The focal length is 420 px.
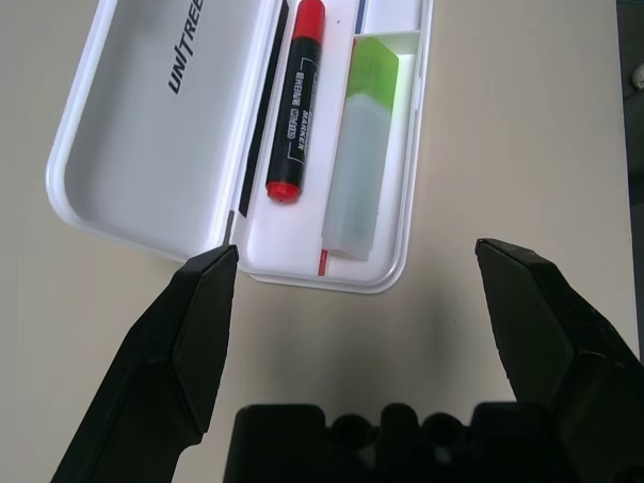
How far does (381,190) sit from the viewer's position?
21.1cm

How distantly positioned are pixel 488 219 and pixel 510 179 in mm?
22

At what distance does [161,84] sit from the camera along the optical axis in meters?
0.182

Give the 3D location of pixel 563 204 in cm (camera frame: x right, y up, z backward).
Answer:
(10.9, 1.7, -18.8)

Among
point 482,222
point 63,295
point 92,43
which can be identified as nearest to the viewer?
point 92,43

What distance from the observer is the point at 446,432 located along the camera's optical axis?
6.2 centimetres

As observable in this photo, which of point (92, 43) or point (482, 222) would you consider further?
point (482, 222)

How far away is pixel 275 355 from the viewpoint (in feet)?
0.668

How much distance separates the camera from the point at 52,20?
0.310 m

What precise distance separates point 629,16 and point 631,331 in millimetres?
1173

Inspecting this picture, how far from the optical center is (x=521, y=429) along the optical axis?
0.194ft

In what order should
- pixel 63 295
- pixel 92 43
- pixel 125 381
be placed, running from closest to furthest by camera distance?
1. pixel 125 381
2. pixel 92 43
3. pixel 63 295

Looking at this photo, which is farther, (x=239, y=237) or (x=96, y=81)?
(x=239, y=237)

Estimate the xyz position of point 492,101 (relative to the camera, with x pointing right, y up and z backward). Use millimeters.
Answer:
(86, 71, -211)

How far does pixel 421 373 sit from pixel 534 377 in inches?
3.96

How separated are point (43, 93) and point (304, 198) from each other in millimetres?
213

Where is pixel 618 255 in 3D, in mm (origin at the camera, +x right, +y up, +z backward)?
(126, -6, -176)

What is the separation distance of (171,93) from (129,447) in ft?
0.523

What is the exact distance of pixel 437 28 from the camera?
23.3 centimetres

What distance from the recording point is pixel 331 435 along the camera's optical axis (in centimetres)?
6.2

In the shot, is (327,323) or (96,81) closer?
(96,81)

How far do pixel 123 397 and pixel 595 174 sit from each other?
205mm

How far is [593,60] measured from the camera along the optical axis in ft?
0.668
